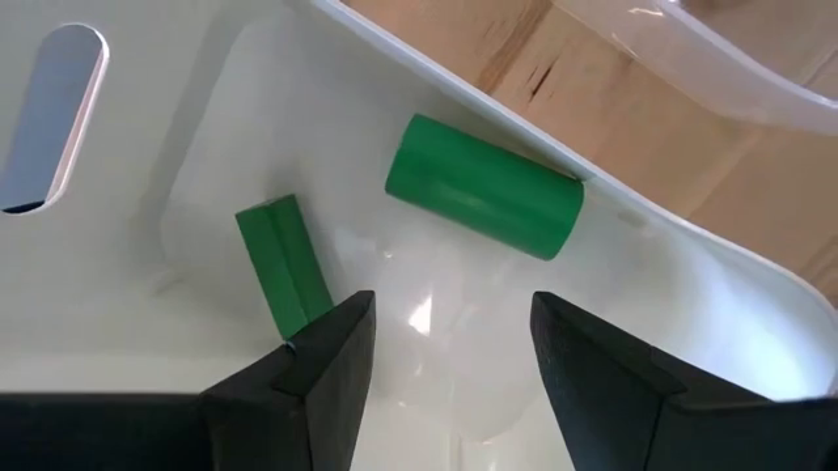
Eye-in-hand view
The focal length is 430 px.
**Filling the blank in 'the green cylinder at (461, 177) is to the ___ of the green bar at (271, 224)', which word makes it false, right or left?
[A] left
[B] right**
A

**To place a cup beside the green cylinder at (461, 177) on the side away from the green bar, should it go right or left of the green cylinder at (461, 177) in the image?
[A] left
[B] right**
B

